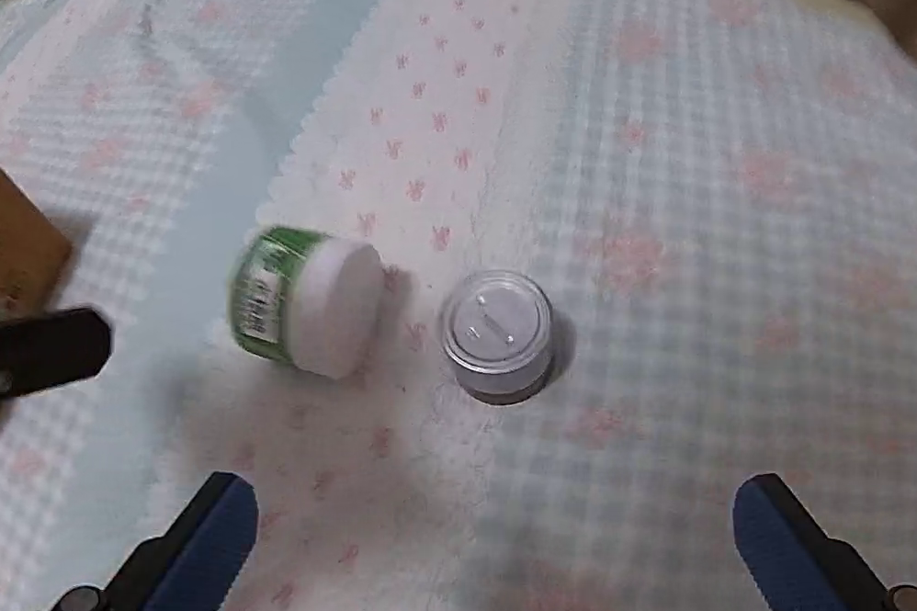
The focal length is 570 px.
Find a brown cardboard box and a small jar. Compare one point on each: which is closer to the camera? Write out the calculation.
Brown cardboard box: at (28, 249), depth ≈ 28.6 cm
Small jar: at (304, 290), depth ≈ 23.2 cm
Depths: 23.2 < 28.6
Closer to the camera: small jar
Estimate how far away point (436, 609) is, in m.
0.222
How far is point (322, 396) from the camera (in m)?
0.270
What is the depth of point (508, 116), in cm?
34.7
